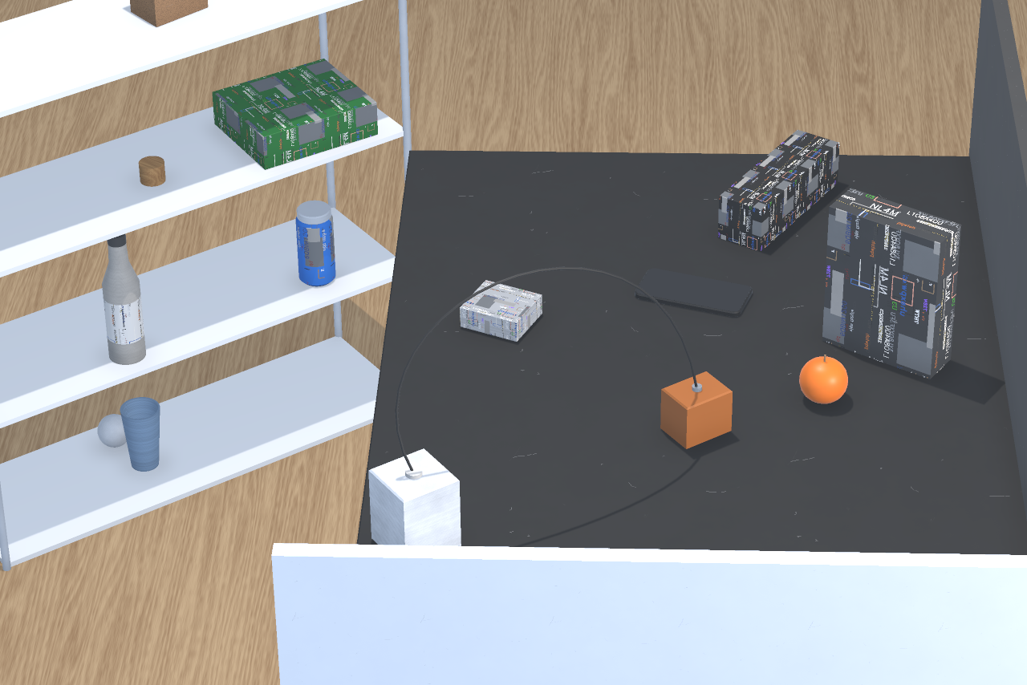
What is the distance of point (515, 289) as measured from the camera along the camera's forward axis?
4.21 m

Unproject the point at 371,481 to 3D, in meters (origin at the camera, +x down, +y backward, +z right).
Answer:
(0.166, -3.756, -0.169)

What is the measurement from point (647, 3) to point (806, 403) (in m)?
2.78

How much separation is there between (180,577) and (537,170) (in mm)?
1009

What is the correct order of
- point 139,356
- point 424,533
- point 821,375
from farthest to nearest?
point 139,356 → point 821,375 → point 424,533

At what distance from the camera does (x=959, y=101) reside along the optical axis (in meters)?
6.34

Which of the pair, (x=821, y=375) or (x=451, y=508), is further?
(x=821, y=375)

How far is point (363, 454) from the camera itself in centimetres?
535.4

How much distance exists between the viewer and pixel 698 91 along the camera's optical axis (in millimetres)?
6380

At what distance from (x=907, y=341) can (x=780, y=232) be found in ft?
1.20

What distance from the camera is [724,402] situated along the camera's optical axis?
3.95m

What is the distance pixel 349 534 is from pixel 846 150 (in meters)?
1.53

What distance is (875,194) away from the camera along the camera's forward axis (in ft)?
14.64

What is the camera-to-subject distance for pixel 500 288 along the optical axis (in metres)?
4.21

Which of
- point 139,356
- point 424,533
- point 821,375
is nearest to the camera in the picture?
point 424,533

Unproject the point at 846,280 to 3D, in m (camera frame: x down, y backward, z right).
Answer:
(-0.080, -4.081, 0.431)

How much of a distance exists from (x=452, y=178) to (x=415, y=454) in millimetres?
825

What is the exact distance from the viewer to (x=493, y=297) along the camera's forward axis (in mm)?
4194

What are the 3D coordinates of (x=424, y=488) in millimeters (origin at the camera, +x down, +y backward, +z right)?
(172, -3717, -105)

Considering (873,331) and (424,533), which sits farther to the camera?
(873,331)

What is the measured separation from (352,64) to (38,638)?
1.90 metres

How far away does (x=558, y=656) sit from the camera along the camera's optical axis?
3.06m
